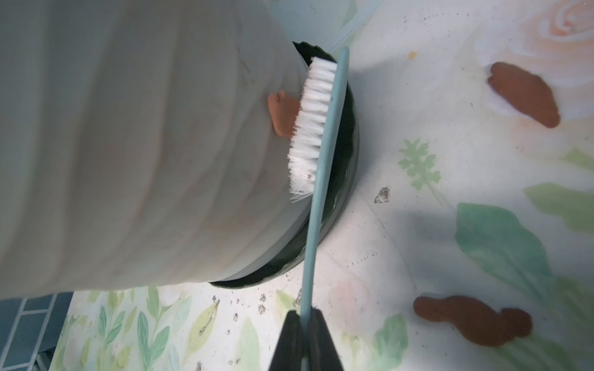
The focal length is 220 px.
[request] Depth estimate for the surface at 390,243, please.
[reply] Close to 14.8 cm.
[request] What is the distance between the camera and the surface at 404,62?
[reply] Its depth is about 17.9 cm.
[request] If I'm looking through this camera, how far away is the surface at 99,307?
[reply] I'd estimate 35.6 cm.
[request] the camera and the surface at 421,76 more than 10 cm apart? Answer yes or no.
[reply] yes
